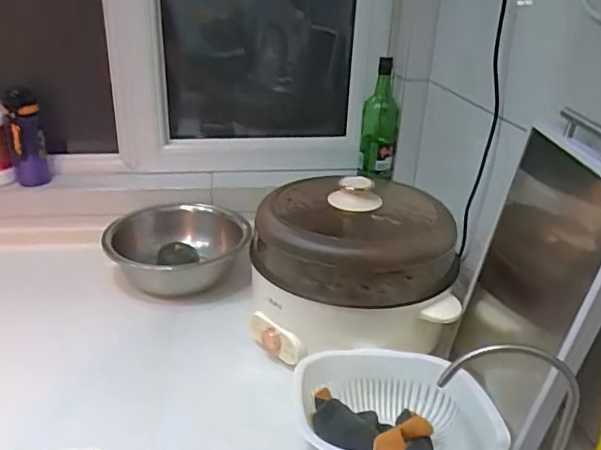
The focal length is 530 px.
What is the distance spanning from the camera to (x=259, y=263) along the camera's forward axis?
0.843 metres

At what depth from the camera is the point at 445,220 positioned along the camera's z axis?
2.872 ft

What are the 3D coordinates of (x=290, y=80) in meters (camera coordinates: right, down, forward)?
(-0.033, -0.450, 1.639)

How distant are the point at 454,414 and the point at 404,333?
0.430ft

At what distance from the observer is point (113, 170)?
47.87 inches

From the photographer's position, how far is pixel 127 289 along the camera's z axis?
101.3cm

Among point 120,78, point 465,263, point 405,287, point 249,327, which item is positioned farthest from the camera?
point 120,78

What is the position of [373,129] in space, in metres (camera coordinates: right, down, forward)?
(0.164, -0.213, 1.195)

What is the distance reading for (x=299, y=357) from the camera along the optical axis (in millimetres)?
791

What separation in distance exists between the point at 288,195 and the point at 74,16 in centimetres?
59.4

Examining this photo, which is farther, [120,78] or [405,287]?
[120,78]

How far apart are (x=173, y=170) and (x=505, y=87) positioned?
29.72 inches

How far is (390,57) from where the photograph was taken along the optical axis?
1.086 meters

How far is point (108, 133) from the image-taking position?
3.799ft

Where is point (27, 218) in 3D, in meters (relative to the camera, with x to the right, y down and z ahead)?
(-0.617, -0.014, 1.158)

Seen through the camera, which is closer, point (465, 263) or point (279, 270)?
point (279, 270)

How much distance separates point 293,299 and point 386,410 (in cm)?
22.1

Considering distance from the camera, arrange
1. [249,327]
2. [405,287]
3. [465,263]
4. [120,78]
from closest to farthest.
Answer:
[405,287]
[249,327]
[465,263]
[120,78]

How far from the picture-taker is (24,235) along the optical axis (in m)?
1.162

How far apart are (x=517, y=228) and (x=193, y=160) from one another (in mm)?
729

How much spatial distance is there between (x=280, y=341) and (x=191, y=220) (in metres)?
0.429

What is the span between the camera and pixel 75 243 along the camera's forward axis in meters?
1.164

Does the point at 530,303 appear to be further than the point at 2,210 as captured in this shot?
No
